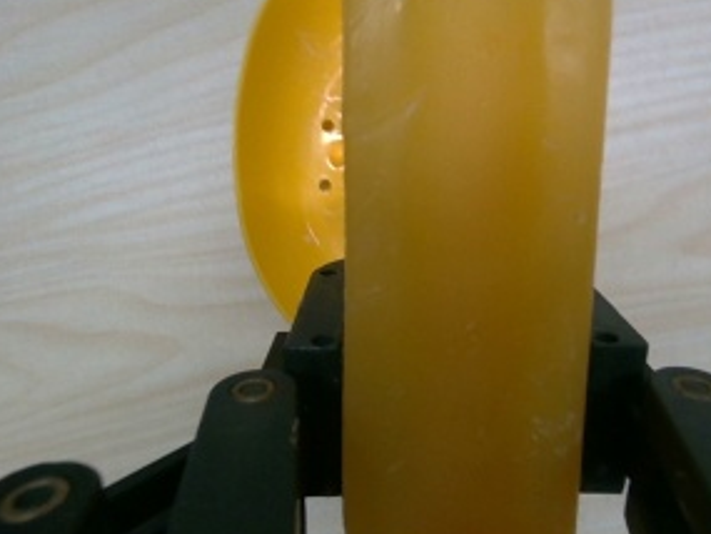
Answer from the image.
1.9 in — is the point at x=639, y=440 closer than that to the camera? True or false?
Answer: false
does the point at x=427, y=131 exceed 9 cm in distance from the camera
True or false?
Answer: false
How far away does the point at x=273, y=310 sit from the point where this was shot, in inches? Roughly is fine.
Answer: 8 in
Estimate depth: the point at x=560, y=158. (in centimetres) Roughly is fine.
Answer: 6 cm
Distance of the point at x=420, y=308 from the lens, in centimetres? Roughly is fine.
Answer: 6 cm
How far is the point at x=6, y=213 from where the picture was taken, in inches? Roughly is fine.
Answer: 9 in
